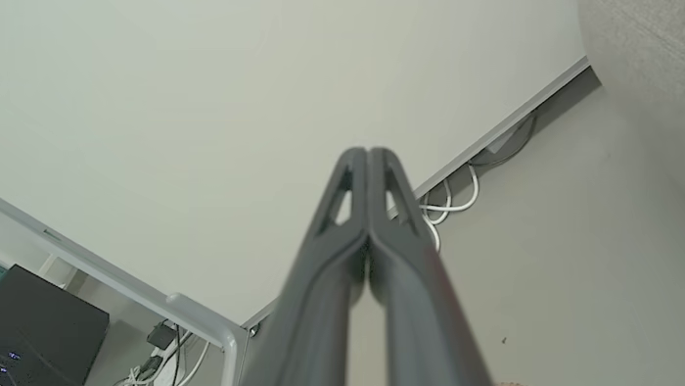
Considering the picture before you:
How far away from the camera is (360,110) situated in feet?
2.56

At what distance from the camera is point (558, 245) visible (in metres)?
0.68

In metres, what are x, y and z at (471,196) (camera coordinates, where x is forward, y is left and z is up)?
(0.880, -0.236, -0.006)

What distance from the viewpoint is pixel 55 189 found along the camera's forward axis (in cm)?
86.8

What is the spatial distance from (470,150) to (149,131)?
0.54 metres

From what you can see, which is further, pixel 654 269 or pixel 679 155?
pixel 654 269

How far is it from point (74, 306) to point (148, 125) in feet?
5.88

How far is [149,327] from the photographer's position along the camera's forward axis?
188.3 centimetres

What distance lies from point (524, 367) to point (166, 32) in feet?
2.21

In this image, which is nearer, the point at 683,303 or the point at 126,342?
the point at 683,303

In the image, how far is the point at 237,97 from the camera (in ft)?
2.51

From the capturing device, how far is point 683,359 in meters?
0.48

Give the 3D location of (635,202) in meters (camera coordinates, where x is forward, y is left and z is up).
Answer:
(0.622, -0.391, -0.014)

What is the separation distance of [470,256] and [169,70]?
0.56 metres

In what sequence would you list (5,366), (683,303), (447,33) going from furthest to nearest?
(5,366) → (447,33) → (683,303)

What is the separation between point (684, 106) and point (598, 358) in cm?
37.8

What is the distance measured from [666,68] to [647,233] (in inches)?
14.55

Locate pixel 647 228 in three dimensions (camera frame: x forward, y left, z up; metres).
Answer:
(0.588, -0.384, -0.046)

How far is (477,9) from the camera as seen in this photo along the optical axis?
68.2cm

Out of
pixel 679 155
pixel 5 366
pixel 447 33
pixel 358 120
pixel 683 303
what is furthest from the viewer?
pixel 5 366

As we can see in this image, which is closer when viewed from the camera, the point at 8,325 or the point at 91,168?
the point at 91,168

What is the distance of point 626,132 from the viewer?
2.261 ft

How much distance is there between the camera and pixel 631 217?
2.008 feet
